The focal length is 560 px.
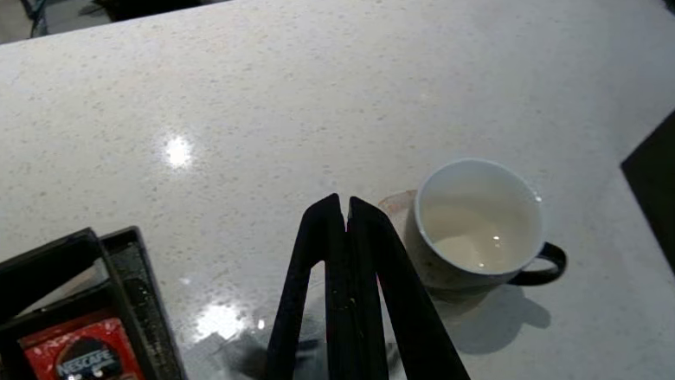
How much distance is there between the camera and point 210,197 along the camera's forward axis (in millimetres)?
469

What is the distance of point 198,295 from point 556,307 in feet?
0.95

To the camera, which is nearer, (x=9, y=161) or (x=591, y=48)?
(x=9, y=161)

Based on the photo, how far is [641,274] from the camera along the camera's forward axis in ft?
1.59

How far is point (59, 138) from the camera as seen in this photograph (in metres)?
0.48

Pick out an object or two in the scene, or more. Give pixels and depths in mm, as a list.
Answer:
- red sachet (87, 369): 339 mm

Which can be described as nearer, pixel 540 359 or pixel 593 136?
pixel 540 359

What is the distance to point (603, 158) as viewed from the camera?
531mm

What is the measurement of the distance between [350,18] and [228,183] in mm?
211

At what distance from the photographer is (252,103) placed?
0.51m

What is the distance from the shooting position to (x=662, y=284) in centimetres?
48.4

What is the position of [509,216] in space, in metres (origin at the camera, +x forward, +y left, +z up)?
(0.402, -0.119, -0.020)

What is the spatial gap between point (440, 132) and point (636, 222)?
0.18 meters

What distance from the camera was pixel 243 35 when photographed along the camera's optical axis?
0.54 m

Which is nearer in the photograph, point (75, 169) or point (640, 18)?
point (75, 169)

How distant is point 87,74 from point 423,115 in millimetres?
308

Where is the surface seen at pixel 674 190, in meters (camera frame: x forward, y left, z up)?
(0.470, -0.268, -0.001)

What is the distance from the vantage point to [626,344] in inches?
18.01
